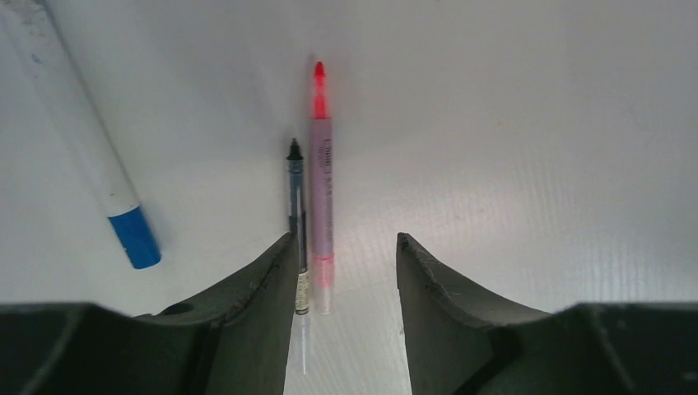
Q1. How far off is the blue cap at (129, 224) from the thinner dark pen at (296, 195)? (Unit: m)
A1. I'd say 0.087 m.

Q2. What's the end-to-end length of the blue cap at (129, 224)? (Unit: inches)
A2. 1.3 in or so.

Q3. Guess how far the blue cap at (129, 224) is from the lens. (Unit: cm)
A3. About 18.0 cm.

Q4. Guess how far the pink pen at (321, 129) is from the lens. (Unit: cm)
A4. Depth: 17.4 cm.

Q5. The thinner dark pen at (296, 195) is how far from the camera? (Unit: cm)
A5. About 18.8 cm.

